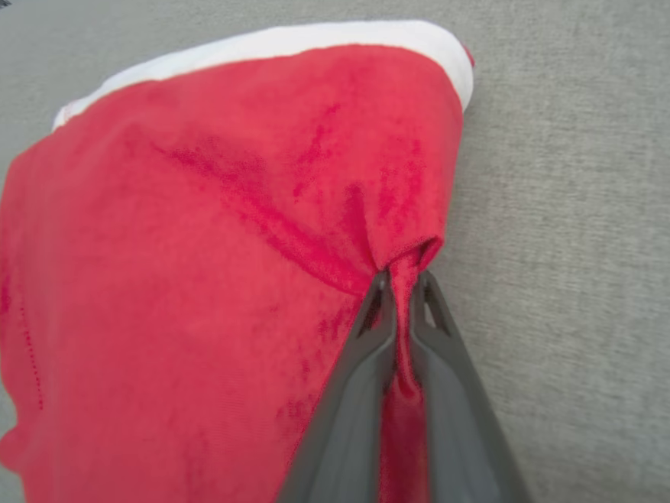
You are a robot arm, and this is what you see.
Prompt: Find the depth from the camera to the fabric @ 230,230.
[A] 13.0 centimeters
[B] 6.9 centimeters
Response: A

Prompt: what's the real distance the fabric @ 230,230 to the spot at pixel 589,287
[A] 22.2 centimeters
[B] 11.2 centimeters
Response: B

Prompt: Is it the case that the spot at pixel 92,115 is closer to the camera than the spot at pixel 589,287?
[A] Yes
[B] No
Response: B

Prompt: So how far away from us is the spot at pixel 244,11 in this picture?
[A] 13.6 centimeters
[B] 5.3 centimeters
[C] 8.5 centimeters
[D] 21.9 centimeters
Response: D

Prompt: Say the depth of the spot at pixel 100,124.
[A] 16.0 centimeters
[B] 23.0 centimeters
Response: A

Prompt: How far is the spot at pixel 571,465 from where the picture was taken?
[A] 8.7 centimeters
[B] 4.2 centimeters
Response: A

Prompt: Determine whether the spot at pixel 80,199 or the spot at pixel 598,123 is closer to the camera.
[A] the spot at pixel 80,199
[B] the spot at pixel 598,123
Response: B

